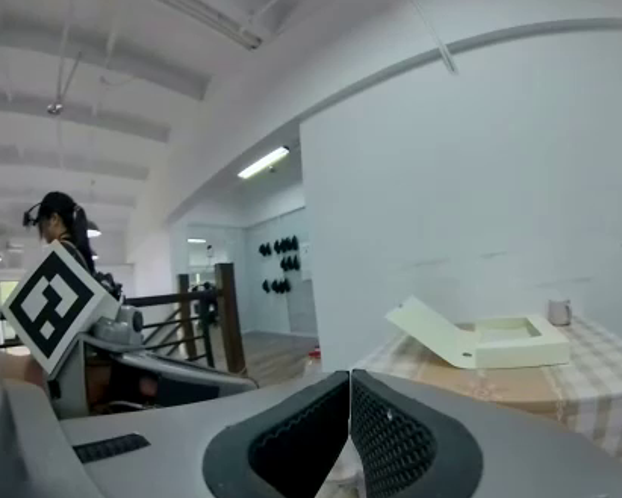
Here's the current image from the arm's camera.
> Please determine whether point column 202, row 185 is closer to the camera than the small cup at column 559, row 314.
No
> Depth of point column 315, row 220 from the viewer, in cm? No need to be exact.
Roughly 142 cm
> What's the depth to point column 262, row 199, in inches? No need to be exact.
Roughly 188 in
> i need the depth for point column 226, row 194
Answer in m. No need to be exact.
Roughly 4.97 m
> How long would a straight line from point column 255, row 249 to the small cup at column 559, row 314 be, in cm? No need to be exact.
Roughly 501 cm
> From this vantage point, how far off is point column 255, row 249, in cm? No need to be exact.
Roughly 505 cm
